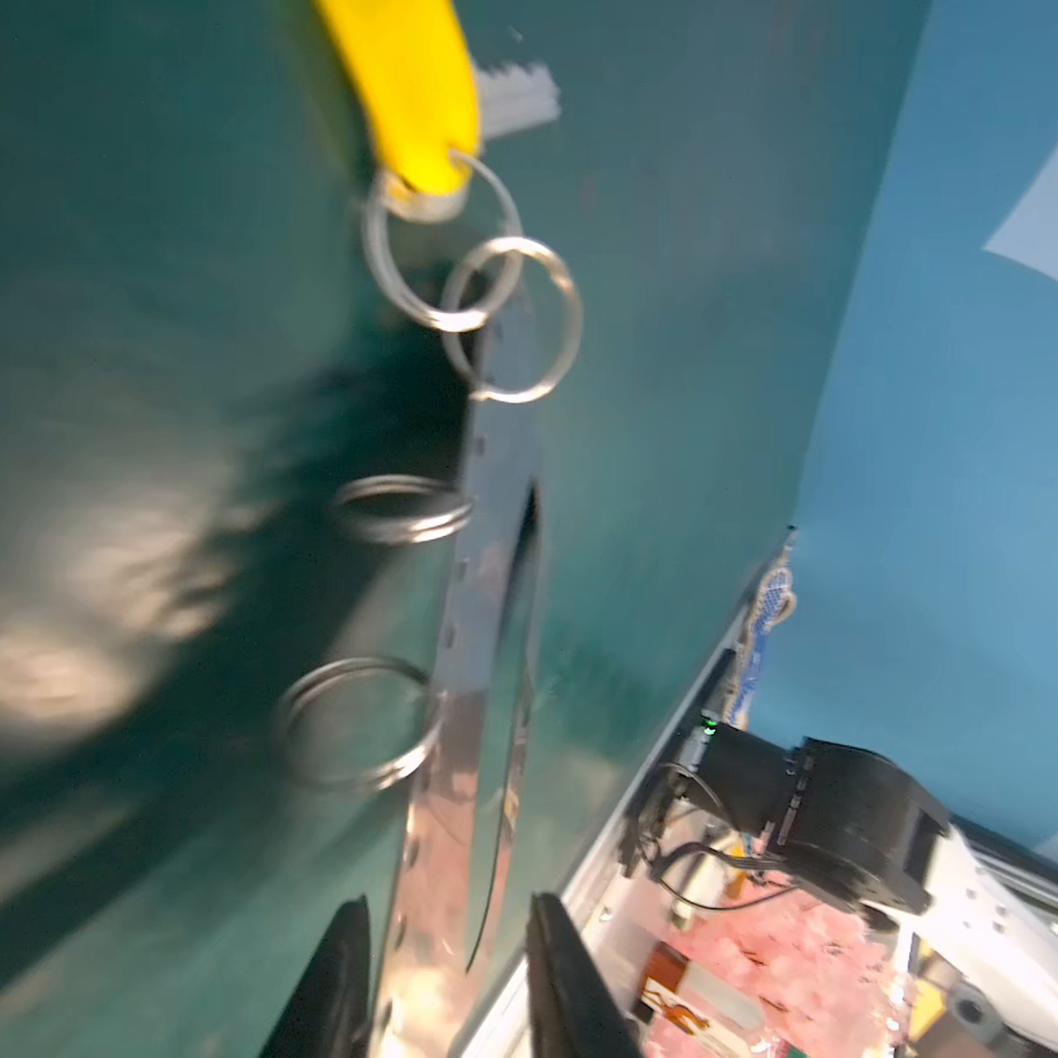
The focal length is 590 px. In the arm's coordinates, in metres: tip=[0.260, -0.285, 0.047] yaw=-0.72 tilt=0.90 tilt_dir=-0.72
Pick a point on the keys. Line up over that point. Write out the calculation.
Keys: at (409, 73)
Spot straight below the gripper: (285, 816)
Error right in the picture ≈ 0.028 m
Error up in the picture ≈ 0.109 m
Picture right, in the arm's axes = (cos(yaw), sin(yaw)) = (cos(-0.72), sin(-0.72)) = (0.752, -0.659)
Picture up, in the arm's axes = (-sin(yaw), cos(yaw)) = (0.659, 0.752)
Move = error right × picture right + error up × picture up = 0.028 × (0.752, -0.659) + 0.109 × (0.659, 0.752) = (0.093, 0.064) m
New position = tip + move = (0.260, -0.285) + (0.093, 0.064) = (0.353, -0.221) m
Distance to move = √(0.093² + 0.064²) = 0.113 m
Lined up already (within 0.02 m)? 0.113 ≥ 0.02, so no
